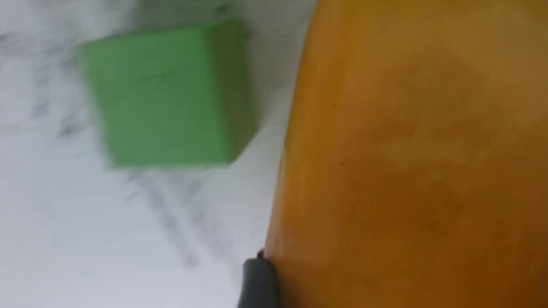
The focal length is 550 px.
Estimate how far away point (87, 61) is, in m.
0.138
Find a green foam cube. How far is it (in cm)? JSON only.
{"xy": [171, 94], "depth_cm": 13.4}
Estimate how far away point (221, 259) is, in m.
0.190
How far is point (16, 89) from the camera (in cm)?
19.1
